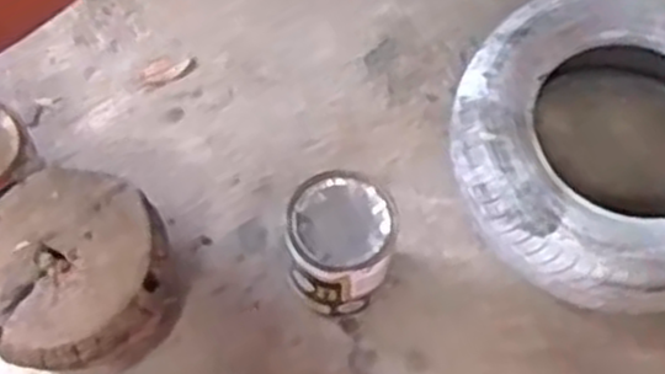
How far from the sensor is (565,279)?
1425mm

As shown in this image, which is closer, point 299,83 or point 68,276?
point 68,276

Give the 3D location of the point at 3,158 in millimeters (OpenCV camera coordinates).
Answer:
(-465, -40, 1350)

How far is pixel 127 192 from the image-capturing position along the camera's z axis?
1.302 meters

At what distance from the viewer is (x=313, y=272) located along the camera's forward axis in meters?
1.358

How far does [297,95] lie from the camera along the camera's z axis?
5.507ft

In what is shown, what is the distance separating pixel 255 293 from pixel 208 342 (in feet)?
0.355

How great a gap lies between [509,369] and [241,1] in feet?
2.719

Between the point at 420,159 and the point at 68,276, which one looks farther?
the point at 420,159

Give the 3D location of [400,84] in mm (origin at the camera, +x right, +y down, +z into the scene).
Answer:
(120, -180, 1685)

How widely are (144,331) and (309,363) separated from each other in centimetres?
27.6

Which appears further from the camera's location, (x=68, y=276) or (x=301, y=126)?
(x=301, y=126)

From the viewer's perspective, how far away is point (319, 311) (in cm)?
148.8

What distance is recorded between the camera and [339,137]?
1.648 m

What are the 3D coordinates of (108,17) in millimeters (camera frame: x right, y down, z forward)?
(-400, -302, 1725)

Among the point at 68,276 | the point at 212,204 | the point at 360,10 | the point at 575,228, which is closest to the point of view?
the point at 68,276

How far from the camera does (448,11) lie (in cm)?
180.8

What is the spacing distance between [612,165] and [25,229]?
964 mm

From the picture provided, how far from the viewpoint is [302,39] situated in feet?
5.693

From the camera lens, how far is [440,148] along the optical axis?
1.628 m

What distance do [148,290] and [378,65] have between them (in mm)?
641

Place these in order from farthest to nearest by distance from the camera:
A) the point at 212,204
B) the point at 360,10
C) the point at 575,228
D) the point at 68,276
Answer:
1. the point at 360,10
2. the point at 212,204
3. the point at 575,228
4. the point at 68,276

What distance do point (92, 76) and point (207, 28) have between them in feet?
0.749
